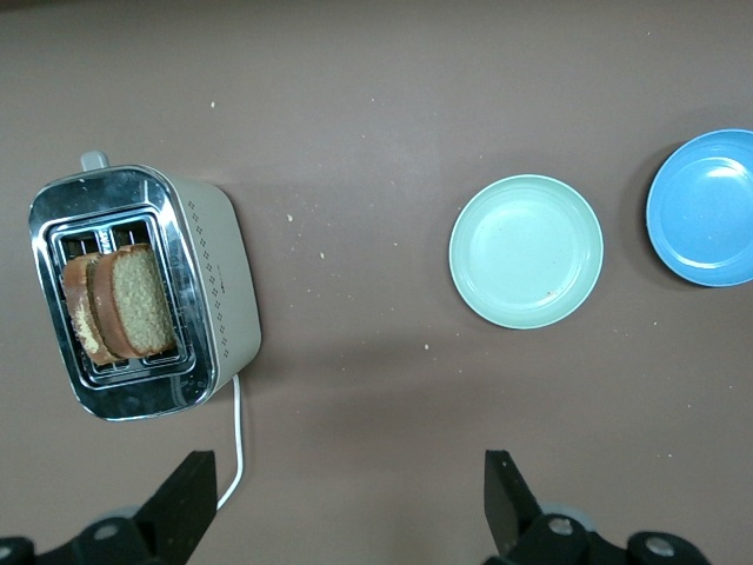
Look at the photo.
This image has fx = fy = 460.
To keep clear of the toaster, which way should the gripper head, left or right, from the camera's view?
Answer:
right
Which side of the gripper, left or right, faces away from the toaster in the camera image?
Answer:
right
